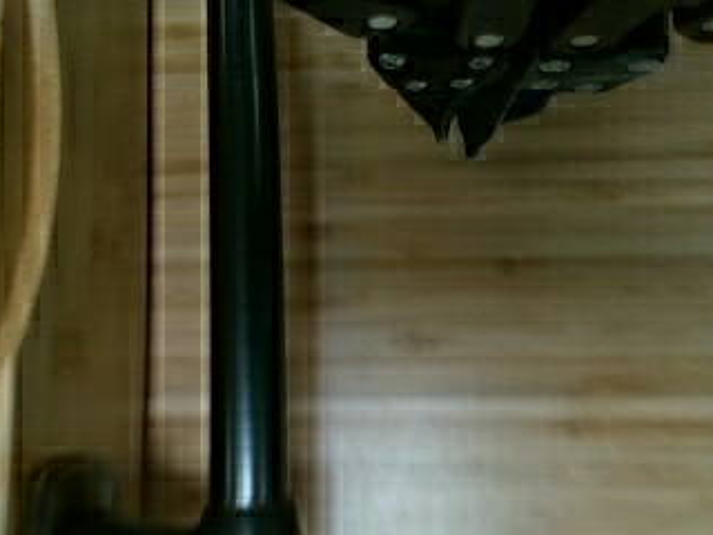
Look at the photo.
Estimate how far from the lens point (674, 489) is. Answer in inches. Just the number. 9.3
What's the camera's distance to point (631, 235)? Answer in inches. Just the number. 10.1
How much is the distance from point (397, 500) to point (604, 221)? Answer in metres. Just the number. 0.125
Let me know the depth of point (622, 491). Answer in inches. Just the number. 9.3
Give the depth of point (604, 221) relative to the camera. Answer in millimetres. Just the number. 257
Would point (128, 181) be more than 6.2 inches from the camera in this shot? Yes
